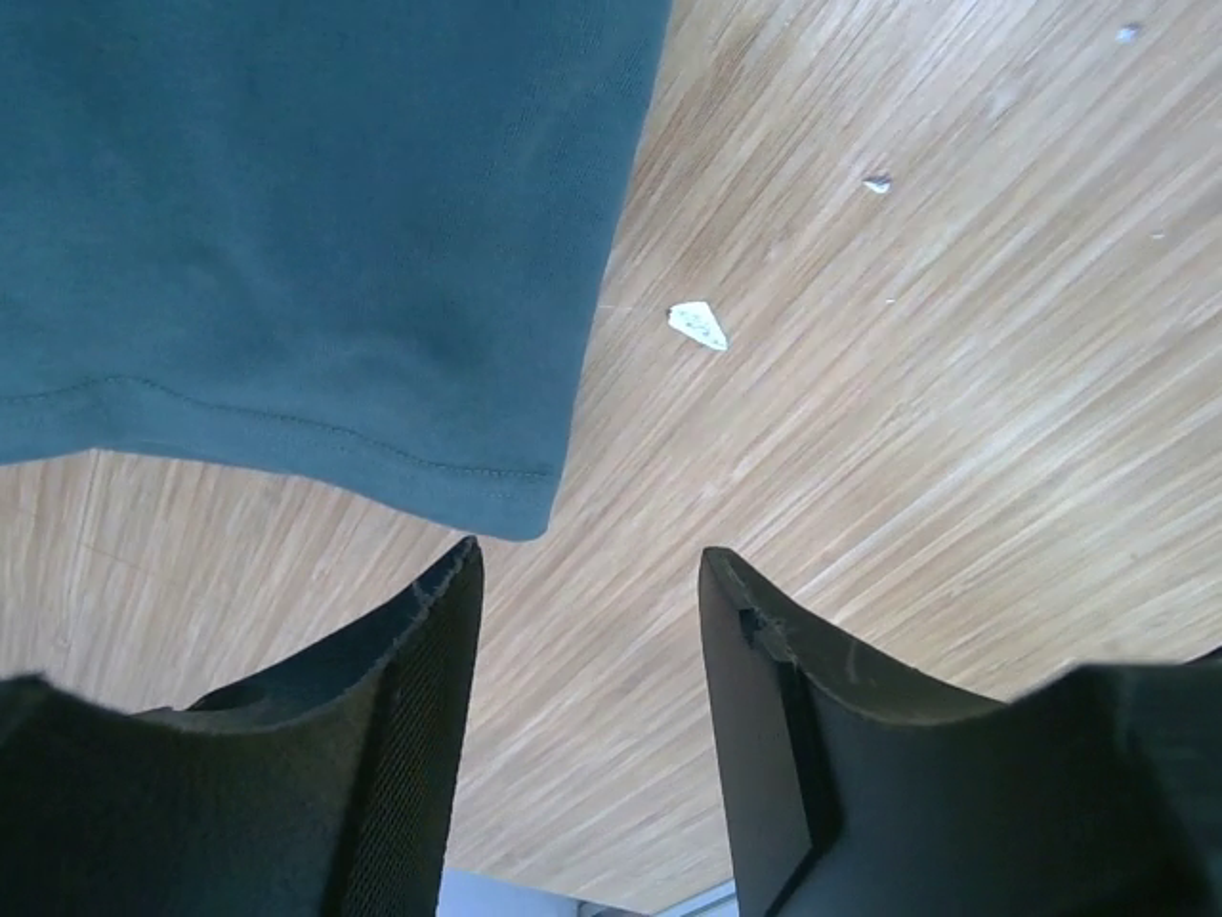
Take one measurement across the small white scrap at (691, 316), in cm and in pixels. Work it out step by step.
Real size ≈ 1.5 cm
Endpoints: (672, 305), (726, 337)
Apparent size = √((726 - 672)² + (337 - 305)²) = 63 px
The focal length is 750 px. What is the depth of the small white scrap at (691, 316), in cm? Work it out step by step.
Depth = focal length × real size / apparent size = 750 × 1.5 / 63 = 17.9 cm
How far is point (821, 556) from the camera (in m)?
0.223
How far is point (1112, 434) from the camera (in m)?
0.189
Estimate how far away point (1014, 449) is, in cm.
19.3
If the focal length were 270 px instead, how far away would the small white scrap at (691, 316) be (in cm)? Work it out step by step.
Depth = focal length × real size / apparent size = 270 × 1.5 / 63 = 6.4 cm
